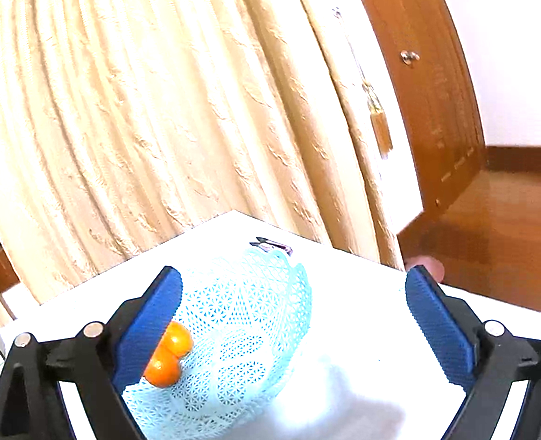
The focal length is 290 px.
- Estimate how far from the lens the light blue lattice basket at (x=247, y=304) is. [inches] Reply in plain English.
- About 11 in.
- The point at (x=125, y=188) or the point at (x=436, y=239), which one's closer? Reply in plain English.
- It's the point at (x=125, y=188).
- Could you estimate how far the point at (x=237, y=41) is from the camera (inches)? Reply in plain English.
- I'd estimate 28 in.
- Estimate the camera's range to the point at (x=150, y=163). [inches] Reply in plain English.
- Somewhere near 26 in.
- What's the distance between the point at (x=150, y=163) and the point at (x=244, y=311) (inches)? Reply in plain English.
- roughly 21 in
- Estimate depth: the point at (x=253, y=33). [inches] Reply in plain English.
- Its depth is about 29 in.
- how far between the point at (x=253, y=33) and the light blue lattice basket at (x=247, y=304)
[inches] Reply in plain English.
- About 32 in.
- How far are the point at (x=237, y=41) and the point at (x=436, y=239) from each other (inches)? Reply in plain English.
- approx 54 in
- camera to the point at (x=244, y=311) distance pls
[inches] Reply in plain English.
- 11 in, roughly.
